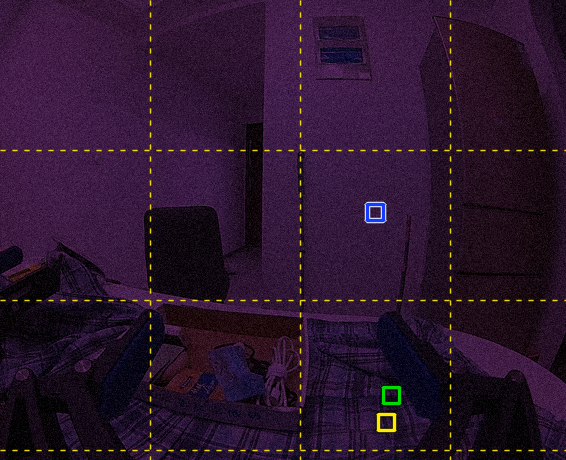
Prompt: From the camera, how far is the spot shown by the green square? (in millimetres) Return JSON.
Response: {"result_mm": 237}

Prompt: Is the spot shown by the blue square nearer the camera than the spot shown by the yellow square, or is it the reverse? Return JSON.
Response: {"result": "spot shown by the yellow square"}

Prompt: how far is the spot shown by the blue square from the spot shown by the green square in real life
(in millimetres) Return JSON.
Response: {"result_mm": 1177}

